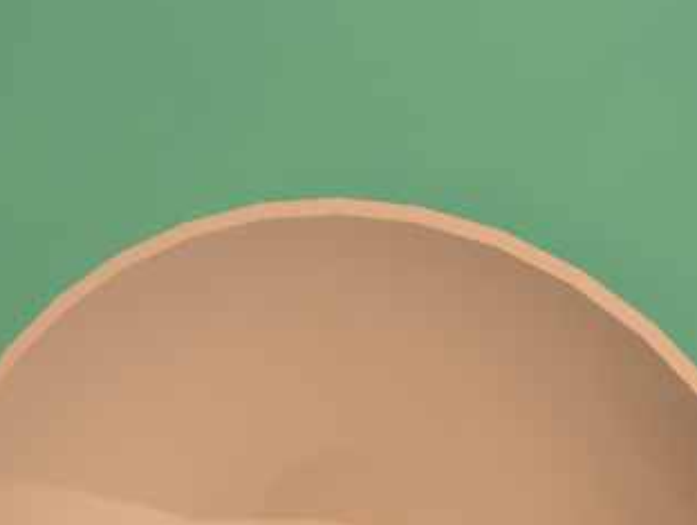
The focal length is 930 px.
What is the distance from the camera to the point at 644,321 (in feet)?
0.515

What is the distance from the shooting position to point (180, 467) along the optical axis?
0.227 metres

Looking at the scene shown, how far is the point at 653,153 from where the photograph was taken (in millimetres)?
214

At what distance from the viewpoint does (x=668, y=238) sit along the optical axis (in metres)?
0.212

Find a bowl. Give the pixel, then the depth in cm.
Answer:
(332, 447), 22.6 cm

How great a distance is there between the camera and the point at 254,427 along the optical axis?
0.228 m

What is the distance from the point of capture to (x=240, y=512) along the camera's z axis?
0.755ft

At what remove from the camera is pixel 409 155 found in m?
0.228

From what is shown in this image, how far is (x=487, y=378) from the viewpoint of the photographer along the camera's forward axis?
208mm
